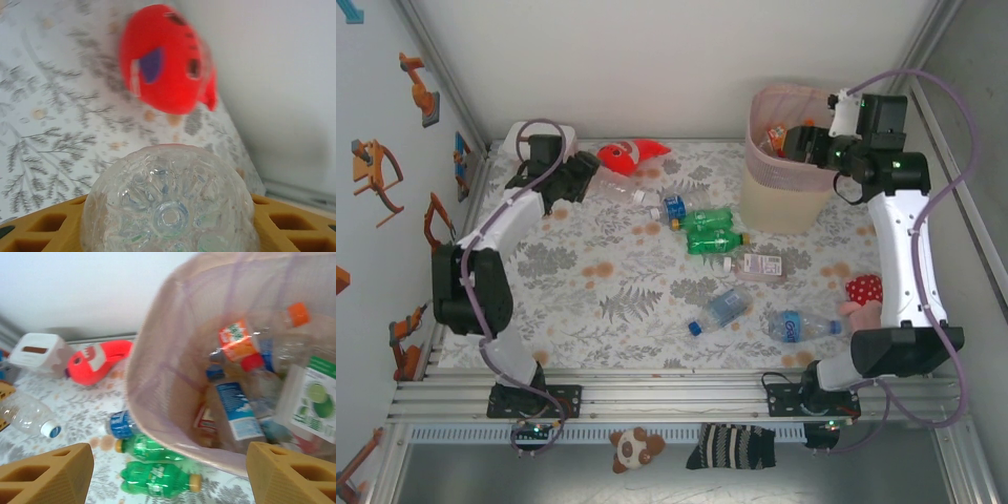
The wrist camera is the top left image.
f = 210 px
The camera sees the point at x=45, y=142 at a depth of 20.9 cm.
From the lens, the point at x=121, y=7 is about 25.9 cm away.
From the viewpoint of this photo, the point at x=160, y=51 is 20.0 cm away.
The point at x=96, y=59 appears at a camera distance of 24.2 cm.
The point at x=121, y=7 and the point at x=96, y=59 are 7.7 cm apart.
Seen from the camera, the point at x=231, y=145 lies at a depth of 52.4 cm.
